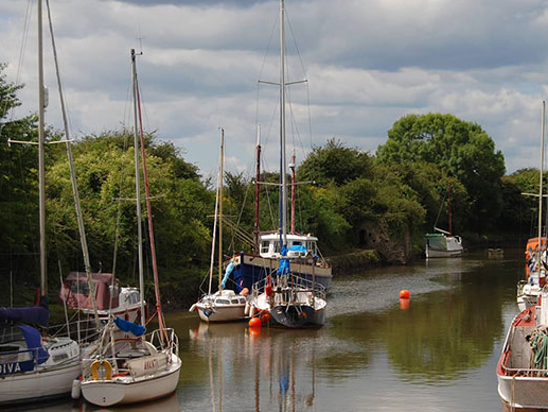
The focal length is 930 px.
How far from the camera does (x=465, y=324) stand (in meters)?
36.8

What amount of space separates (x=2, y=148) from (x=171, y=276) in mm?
13688

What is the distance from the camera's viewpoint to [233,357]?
29466mm

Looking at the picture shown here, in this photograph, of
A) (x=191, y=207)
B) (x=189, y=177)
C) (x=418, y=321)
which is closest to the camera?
(x=418, y=321)

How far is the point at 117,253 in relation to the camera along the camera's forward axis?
40160 mm

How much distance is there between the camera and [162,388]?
2263cm

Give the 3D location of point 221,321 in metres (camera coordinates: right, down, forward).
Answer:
(-2.05, 4.49, 36.54)

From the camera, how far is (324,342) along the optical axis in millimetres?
32246

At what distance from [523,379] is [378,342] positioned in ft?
46.8

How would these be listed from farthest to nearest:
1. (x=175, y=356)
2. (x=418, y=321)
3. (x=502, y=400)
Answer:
1. (x=418, y=321)
2. (x=175, y=356)
3. (x=502, y=400)

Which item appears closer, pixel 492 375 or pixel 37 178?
pixel 492 375

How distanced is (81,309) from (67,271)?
8.45 meters

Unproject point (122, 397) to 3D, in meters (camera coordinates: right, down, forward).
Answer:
(-3.48, 4.42, 21.78)

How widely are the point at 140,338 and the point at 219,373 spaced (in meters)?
4.12

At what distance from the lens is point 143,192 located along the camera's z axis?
40.1m

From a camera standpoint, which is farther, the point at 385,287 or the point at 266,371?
the point at 385,287

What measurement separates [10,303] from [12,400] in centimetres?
1135

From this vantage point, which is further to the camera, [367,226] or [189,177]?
[367,226]

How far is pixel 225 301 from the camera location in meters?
36.7

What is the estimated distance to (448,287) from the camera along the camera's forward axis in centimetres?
5269

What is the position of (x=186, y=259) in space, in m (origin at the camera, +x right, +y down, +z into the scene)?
(-4.17, 2.55, 44.74)

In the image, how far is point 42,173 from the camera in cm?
2457

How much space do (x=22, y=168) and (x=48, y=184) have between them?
674cm
